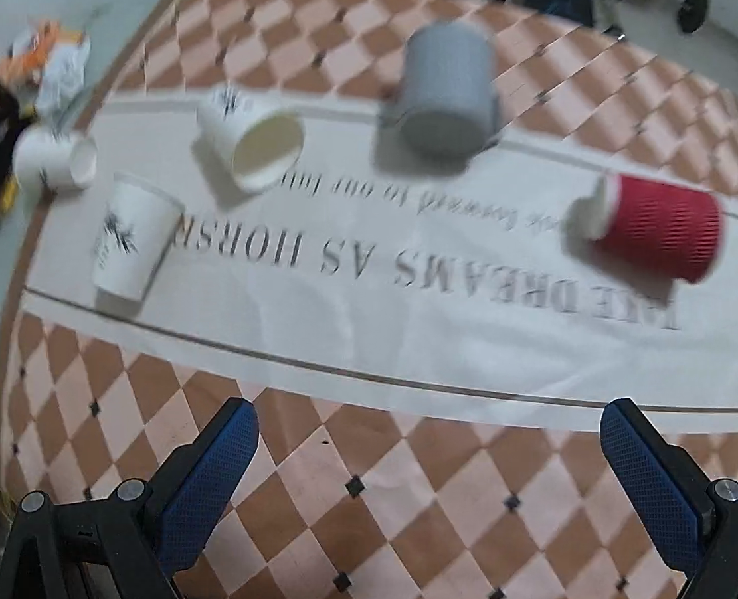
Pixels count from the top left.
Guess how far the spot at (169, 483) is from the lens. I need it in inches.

3.0

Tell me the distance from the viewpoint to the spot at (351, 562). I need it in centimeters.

26.1

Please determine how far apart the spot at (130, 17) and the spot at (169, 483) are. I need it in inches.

25.9

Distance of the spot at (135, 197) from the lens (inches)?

10.7

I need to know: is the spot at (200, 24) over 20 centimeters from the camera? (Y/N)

Y

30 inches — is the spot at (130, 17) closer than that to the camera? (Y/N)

Y

